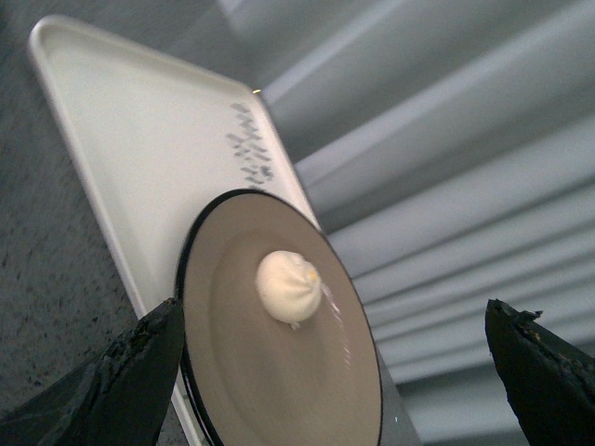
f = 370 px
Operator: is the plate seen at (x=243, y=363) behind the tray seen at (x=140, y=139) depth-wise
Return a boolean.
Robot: false
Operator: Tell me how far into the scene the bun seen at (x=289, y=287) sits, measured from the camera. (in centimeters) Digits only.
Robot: 27.5
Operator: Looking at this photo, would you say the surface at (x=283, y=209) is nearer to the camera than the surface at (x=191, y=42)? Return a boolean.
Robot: true
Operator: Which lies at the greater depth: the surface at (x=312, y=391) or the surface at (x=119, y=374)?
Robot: surface at (x=312, y=391)
